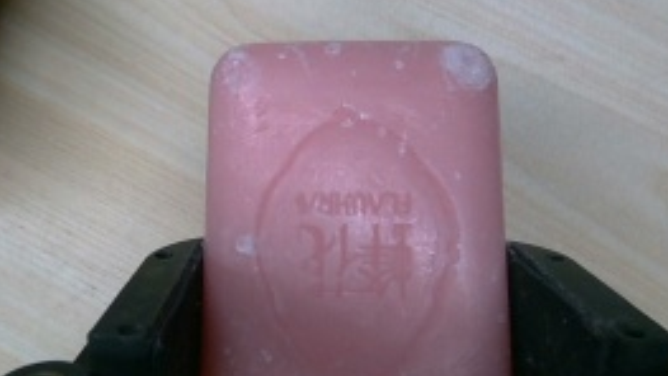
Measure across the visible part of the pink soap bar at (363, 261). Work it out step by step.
Real span ≈ 4.8 cm
Edge pixels: (207, 261), (504, 261)
Apparent span = 504 − 207 = 297 px
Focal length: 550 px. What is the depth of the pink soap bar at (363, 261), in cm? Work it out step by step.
Depth = focal length × real span ÷ apparent span = 550 × 4.8 ÷ 297 = 8.9 cm
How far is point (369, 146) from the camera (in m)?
0.088
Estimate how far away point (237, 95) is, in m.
0.091
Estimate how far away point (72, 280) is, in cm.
18.1
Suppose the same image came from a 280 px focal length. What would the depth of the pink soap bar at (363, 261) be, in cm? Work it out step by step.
Depth = focal length × real span ÷ apparent span = 280 × 4.8 ÷ 297 = 4.5 cm
